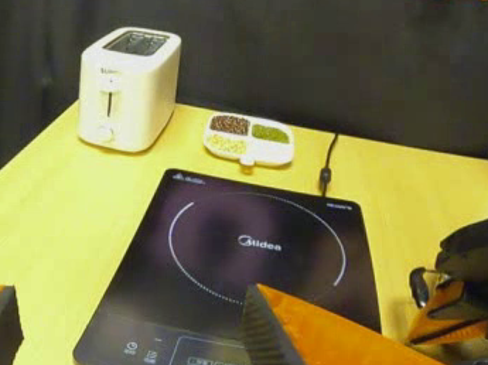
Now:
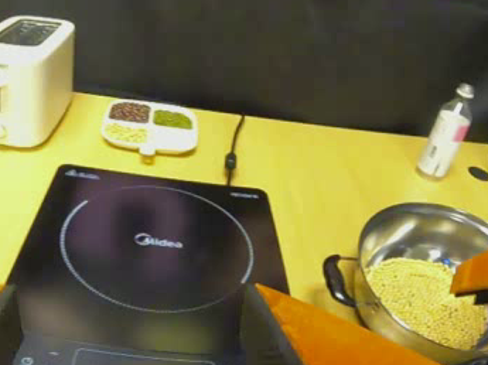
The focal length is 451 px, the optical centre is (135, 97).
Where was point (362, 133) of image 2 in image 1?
[448, 155]
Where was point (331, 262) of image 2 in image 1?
[417, 273]
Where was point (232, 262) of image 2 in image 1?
[321, 266]
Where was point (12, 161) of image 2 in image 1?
[117, 164]
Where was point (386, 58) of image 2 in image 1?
[475, 82]
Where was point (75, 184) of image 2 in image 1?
[176, 188]
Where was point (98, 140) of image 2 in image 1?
[200, 149]
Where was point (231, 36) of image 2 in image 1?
[331, 55]
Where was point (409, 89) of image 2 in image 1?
out of view
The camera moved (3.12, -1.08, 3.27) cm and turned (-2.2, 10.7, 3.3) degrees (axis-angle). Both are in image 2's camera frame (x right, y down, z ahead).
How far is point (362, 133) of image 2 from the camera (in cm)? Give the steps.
In image 1: (448, 155)
Lens distortion: too large to triangulate
Estimated depth ~ 78.0 cm
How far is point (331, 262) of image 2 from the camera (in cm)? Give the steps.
In image 1: (417, 273)
Lens distortion: too large to triangulate
Estimated depth ~ 36.2 cm
